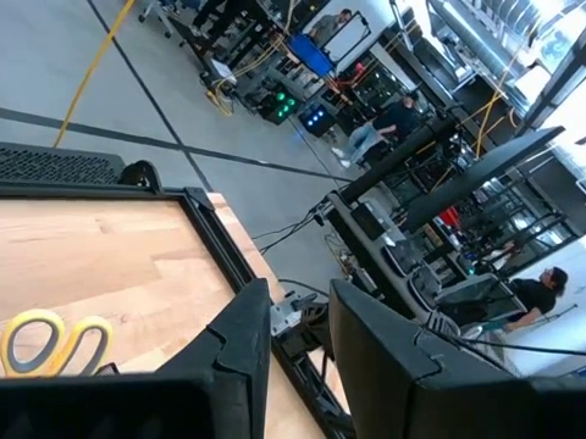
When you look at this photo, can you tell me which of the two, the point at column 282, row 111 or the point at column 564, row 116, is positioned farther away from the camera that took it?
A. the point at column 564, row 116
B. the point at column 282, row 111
B
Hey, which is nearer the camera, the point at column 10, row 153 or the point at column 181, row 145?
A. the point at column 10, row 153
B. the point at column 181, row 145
A
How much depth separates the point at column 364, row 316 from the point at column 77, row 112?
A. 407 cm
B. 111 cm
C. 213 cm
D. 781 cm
C
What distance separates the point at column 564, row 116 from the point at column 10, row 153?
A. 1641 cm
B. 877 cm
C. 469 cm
C
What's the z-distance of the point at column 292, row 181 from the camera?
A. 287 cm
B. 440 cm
B
